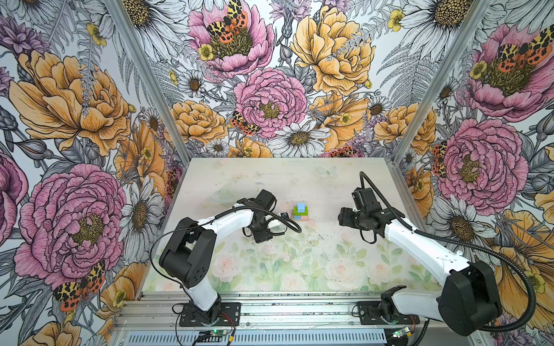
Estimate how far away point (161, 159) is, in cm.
101.6
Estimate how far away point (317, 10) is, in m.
0.753
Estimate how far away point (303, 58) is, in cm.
87.1
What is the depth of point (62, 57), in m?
0.554
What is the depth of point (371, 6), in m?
0.748
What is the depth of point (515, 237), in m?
0.646
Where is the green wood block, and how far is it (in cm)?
(295, 212), 94.9 cm
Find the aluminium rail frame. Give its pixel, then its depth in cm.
(279, 310), 77.9 cm
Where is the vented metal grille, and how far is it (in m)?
(134, 338), 0.710 m
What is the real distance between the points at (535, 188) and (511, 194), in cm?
6.3
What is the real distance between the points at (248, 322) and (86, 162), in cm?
69.7
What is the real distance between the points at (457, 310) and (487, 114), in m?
0.657
